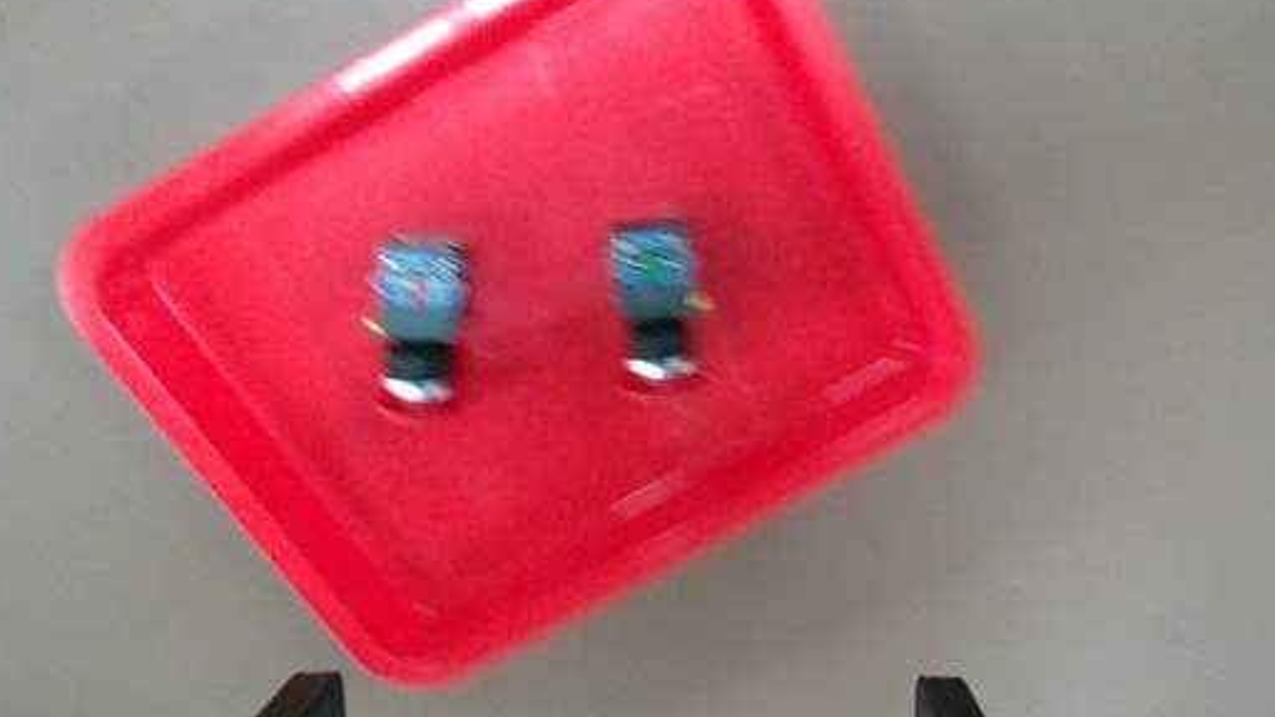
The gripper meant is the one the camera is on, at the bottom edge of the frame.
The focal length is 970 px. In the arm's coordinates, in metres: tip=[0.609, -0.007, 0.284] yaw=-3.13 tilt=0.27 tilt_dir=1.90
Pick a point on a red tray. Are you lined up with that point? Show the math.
Red tray: pixel (651, 70)
Where the gripper would land: (616, 268)
Error right in the image: about 0.018 m
Error up in the image: about 0.080 m
Image right, in the arm's axes = (cos(yaw), sin(yaw)) = (cos(-3.13), sin(-3.13)) = (-1.000, -0.012)
Image up, in the arm's axes = (-sin(yaw), cos(yaw)) = (0.012, -1.000)
Move = error right * image right + error up * image up = 0.018 * (-1.000, -0.012) + 0.080 * (0.012, -1.000) = (-0.017, -0.080) m
Goal = tip + move = (0.609, -0.007) + (-0.017, -0.080) = (0.592, -0.087) m
Distance to move = sqrt((-0.017)^2 + (-0.080)^2) = 0.082 m
Lined up (within 0.02 m)? 0.082 >= 0.02, so no
